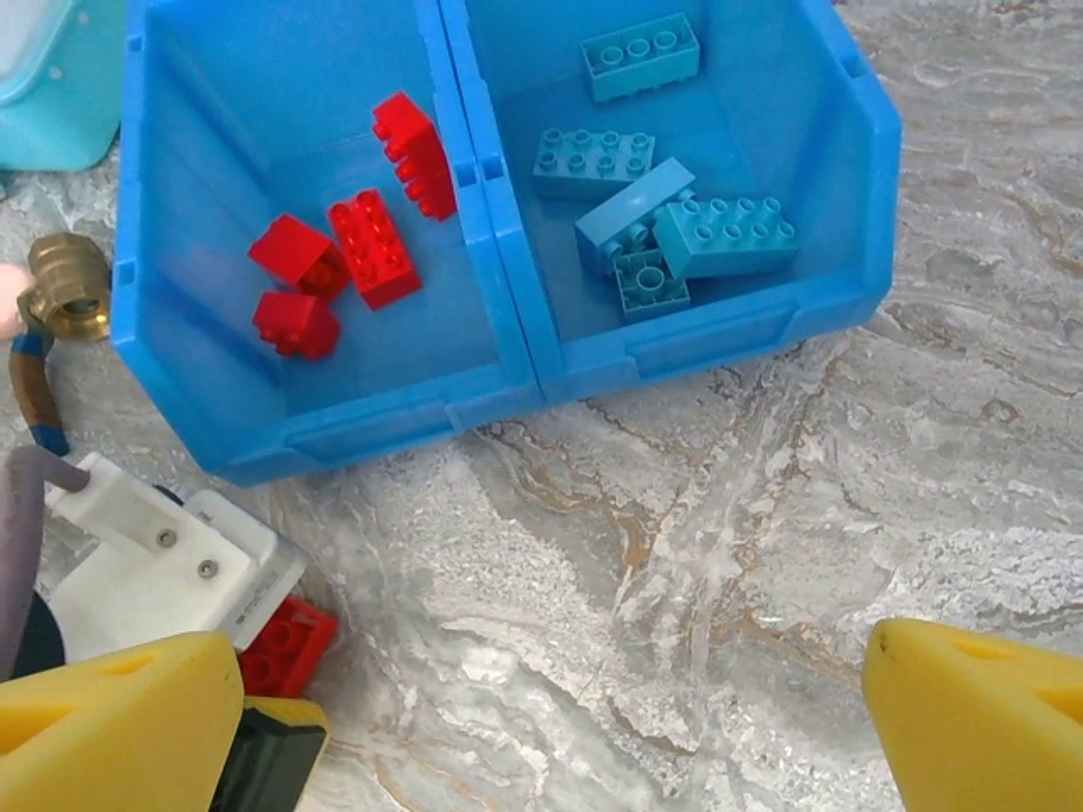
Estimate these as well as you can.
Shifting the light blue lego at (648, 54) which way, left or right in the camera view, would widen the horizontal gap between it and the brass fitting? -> right
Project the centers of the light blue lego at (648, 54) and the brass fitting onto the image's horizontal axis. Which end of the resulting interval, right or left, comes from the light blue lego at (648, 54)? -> right
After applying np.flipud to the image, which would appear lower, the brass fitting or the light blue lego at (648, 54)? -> the light blue lego
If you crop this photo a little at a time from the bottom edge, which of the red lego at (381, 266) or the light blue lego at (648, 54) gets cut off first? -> the red lego
